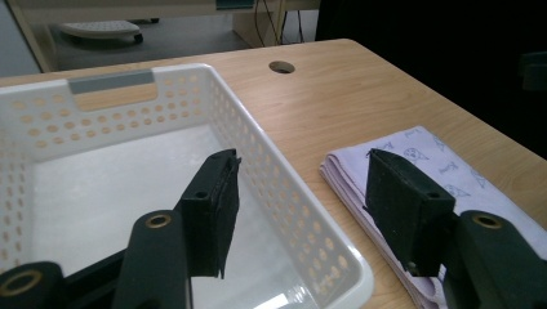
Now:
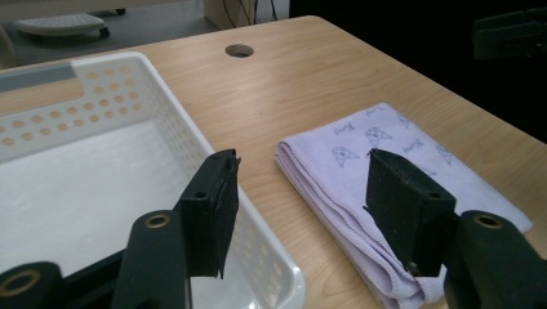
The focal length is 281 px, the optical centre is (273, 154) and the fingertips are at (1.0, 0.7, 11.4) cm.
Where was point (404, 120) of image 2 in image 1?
[440, 143]
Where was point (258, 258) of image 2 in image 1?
[319, 252]
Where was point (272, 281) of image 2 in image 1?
[333, 274]
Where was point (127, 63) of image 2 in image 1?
[197, 73]
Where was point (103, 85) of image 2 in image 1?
[174, 91]
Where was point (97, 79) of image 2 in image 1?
[170, 85]
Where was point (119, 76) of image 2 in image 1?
[188, 83]
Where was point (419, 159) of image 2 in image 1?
[454, 179]
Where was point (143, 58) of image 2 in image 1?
[212, 69]
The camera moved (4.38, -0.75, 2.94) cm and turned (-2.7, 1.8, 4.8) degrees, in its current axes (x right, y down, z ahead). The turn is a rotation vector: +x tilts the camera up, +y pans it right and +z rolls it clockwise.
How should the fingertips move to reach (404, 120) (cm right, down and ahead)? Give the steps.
Same point in image 1: (440, 143)
Lens distortion: small
With the camera's turn undone = (440, 143) rotated by (2.7, -1.8, -4.8) degrees = (427, 117)
Shift in x = 427 - 404 = 23 px
Pixels from centre = 427 - 273 = 154 px
Depth = (focal length * move right - pixels from centre * move ahead) / shift = (281 * 4.38 - 154 * 2.94) / 23 = (1230.78 - 452.76) / 23 = 778.02 / 23 = 33.8 cm
Right of the camera = (x - centre x) * depth / focal length = (404 - 273) * 33.8 / 281 = 15.8 cm
Down from the camera = (y - centre y) * depth / focal length = (120 - 154) * 33.8 / 281 = -4.1 cm
From the fingertips = (right, down, depth) - fingertips = (15.8, -4.1, 33.8) - (1.0, 0.7, 11.4) = (14.8, -4.8, 22.4) cm
Is that point where the fingertips would close? no
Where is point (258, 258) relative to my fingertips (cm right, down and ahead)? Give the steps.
Same point in image 1: (319, 252)
Lens distortion: small
With the camera's turn undone = (319, 252) rotated by (2.7, -1.8, -4.8) degrees = (317, 233)
Shift in x = 317 - 258 = 59 px
Pixels from centre = 317 - 273 = 44 px
Depth = (focal length * move right - pixels from centre * move ahead) / shift = (281 * 4.38 - 44 * 2.94) / 59 = (1230.78 - 129.36) / 59 = 1101.42 / 59 = 18.7 cm
Right of the camera = (x - centre x) * depth / focal length = (258 - 273) * 18.7 / 281 = -1.0 cm
Down from the camera = (y - centre y) * depth / focal length = (258 - 154) * 18.7 / 281 = 6.9 cm
From the fingertips = (right, down, depth) - fingertips = (-1.0, 6.9, 18.7) - (1.0, 0.7, 11.4) = (-2.0, 6.2, 7.3) cm
Is that point where the fingertips would close? no
